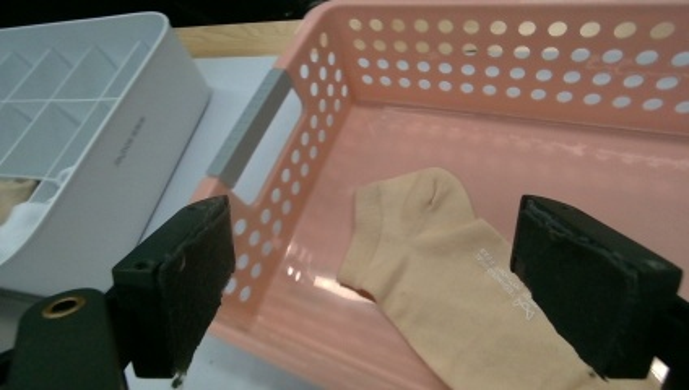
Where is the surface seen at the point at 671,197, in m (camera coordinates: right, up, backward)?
(0.184, -0.001, -0.197)

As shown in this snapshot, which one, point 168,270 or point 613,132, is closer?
point 168,270

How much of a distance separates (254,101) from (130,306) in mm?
159

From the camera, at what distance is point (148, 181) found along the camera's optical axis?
0.28 metres

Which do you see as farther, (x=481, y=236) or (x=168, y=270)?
(x=481, y=236)

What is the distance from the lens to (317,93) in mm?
242

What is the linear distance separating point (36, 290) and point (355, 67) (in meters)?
0.27

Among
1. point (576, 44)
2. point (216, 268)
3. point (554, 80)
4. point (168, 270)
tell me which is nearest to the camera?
point (168, 270)

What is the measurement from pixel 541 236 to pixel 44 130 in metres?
0.40

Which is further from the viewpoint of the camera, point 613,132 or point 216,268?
point 613,132

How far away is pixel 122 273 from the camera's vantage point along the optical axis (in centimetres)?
6.1

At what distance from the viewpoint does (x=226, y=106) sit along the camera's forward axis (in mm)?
338

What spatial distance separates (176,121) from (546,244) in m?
0.30

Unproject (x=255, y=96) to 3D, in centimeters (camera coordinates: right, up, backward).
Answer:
(-5.1, 5.7, -20.5)

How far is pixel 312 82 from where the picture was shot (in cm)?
23.5

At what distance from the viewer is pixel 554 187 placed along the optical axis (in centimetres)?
21.6

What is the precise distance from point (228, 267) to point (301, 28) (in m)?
0.18

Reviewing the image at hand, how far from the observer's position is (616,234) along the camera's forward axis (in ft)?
0.23

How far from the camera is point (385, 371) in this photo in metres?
0.19

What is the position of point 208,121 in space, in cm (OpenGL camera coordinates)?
(-12.7, 7.0, -33.4)

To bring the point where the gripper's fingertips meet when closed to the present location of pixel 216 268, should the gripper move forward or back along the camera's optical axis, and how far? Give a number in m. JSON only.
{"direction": "back", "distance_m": 0.028}

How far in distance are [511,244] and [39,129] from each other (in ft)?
1.28

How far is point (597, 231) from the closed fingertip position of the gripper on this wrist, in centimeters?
5.9

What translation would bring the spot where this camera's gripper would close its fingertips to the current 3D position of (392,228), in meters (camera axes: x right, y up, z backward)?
(0.022, -0.015, -0.114)

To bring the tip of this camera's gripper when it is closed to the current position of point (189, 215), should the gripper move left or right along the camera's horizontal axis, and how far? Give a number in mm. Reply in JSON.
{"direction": "left", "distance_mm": 45}

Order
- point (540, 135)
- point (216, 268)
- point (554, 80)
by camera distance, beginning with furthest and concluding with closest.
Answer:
point (540, 135) → point (554, 80) → point (216, 268)

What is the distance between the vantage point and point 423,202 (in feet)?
0.76
